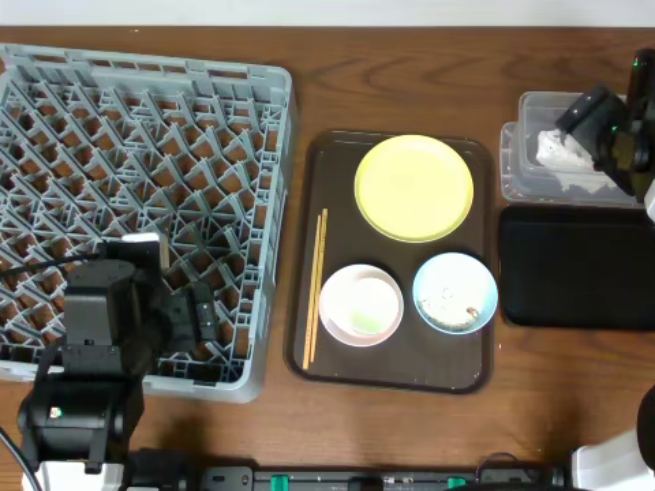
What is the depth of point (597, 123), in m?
0.728
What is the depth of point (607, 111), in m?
0.723
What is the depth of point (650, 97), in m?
0.613
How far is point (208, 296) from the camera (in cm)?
66.2
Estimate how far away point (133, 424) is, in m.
0.517
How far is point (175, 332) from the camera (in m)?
0.652
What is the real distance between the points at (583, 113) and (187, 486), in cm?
63.5
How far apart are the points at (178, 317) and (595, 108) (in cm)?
52.8
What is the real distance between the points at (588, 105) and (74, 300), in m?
0.608
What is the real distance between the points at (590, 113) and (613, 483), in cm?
40.5
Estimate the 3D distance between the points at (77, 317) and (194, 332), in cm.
15.7
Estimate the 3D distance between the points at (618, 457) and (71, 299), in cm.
51.2
